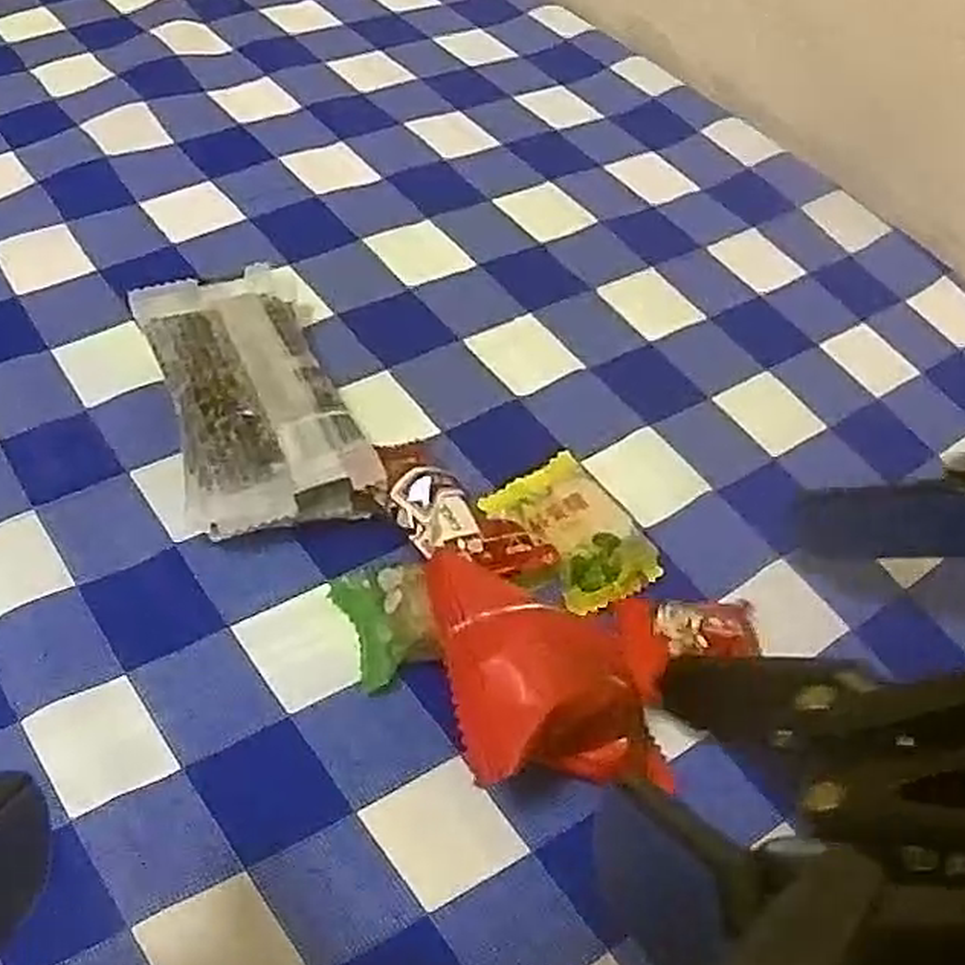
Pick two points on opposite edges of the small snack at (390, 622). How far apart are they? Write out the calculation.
Real size ≈ 2.5 cm
Edge pixels: (372, 567), (405, 664)
Apparent size = √((405 - 372)² + (664 - 567)²) = 102 px
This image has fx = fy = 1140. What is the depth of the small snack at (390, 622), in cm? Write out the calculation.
Distance = focal length × real size / apparent size = 1140 × 2.5 / 102 = 27.9 cm
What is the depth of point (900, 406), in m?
0.336
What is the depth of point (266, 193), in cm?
38.4
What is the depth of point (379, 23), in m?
0.475
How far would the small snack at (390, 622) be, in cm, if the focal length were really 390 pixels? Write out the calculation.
Distance = focal length × real size / apparent size = 390 × 2.5 / 102 = 9.6 cm
